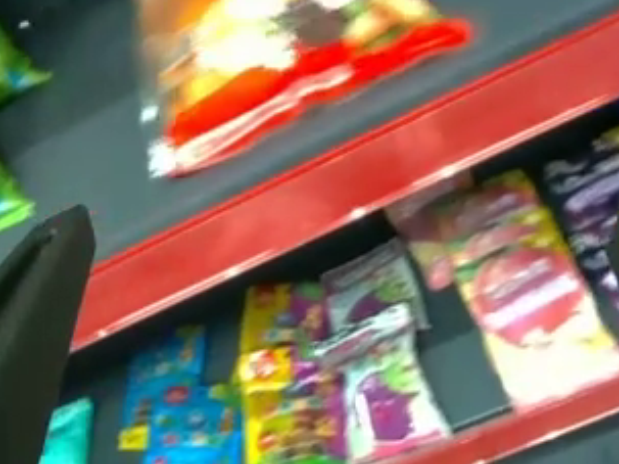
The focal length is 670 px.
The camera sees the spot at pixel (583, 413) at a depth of 645 mm.
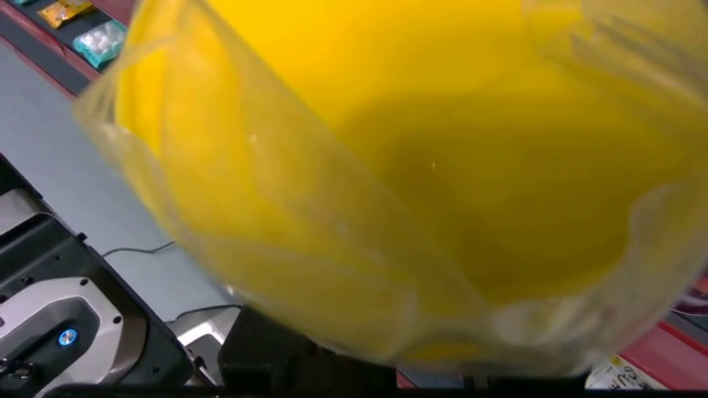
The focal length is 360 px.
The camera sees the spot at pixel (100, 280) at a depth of 377 mm.
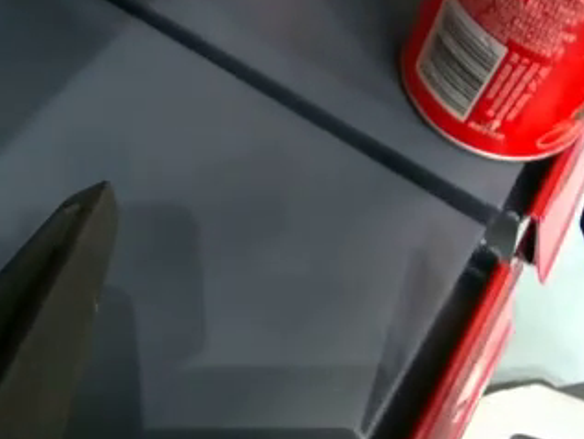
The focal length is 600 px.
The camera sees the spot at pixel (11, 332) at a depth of 88 mm.
